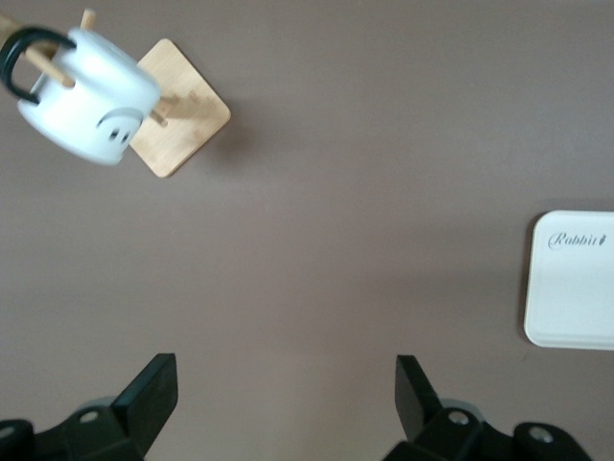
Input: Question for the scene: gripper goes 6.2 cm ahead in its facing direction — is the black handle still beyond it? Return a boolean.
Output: true
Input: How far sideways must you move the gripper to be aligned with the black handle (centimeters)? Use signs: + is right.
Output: -20.7
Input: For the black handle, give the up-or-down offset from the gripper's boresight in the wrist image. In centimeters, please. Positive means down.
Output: -20.3
